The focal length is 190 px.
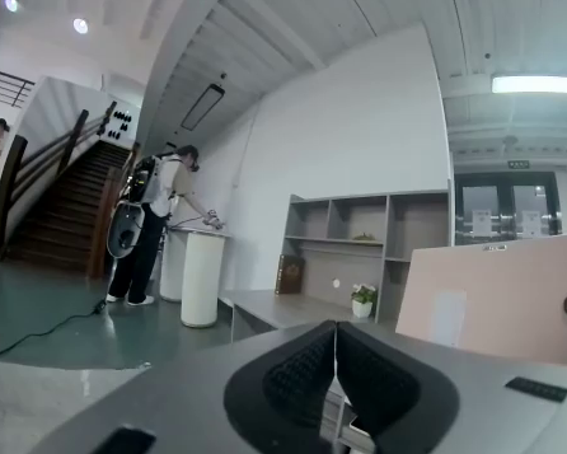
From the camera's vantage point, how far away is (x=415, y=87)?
80.6 centimetres

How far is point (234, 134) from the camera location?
2528mm

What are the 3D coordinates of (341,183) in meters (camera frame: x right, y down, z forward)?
(0.332, -0.258, 1.072)

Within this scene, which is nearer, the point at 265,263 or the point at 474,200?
the point at 265,263

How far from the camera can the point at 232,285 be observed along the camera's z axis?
1.746m

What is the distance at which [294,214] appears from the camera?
3.810 feet

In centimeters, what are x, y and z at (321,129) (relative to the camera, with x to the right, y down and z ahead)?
(24.9, -72.1, 130.0)

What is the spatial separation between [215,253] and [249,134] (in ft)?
4.706

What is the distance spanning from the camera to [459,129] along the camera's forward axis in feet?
5.139

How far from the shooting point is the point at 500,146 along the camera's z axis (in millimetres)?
1443

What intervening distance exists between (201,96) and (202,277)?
1.914 m

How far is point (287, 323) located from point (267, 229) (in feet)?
3.106

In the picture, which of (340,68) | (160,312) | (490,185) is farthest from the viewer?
(490,185)

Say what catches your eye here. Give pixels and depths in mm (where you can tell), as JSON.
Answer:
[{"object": "shelf", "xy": [355, 242], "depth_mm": 781}, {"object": "panel", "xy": [507, 302]}]

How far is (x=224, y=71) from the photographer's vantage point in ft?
6.275

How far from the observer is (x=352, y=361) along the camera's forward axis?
0.268ft

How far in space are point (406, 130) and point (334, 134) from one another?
0.489 m

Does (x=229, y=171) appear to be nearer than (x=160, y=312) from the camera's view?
No
